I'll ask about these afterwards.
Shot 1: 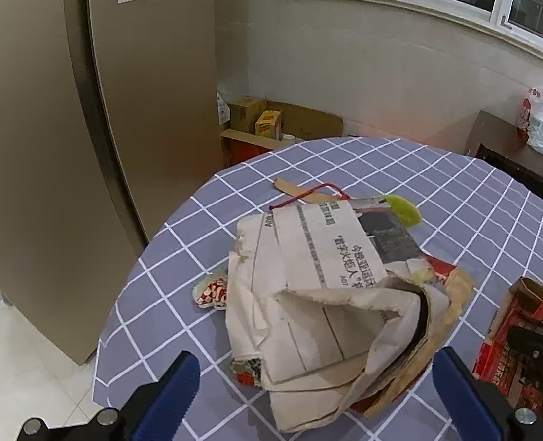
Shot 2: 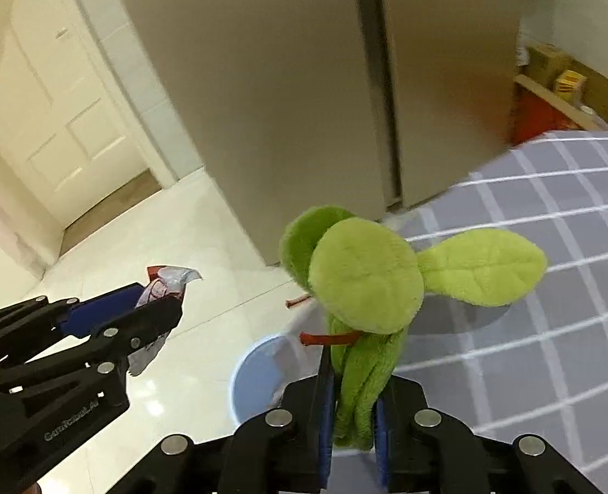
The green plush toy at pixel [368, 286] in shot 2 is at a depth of 3.0in.
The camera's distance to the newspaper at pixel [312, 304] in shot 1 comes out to 5.7in.
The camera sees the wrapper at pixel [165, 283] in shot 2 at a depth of 6.8in.
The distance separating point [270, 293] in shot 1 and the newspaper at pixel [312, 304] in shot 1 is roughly 0.9in.
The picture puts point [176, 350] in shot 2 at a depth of 38.7in.
